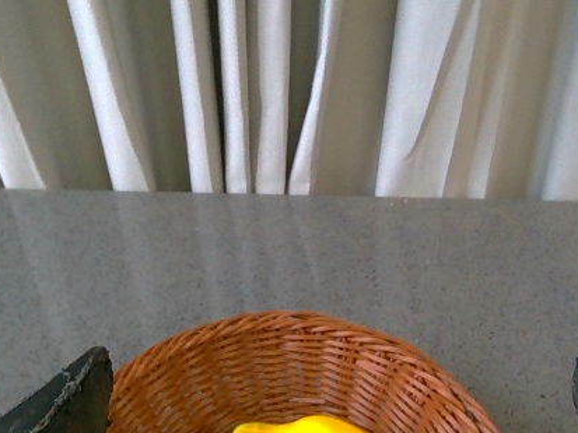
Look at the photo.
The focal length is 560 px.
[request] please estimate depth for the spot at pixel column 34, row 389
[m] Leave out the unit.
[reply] 0.402
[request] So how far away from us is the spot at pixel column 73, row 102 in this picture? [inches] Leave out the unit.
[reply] 25.5
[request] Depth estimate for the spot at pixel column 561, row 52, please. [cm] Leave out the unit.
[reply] 54.9
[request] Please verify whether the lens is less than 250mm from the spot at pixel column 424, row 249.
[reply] no
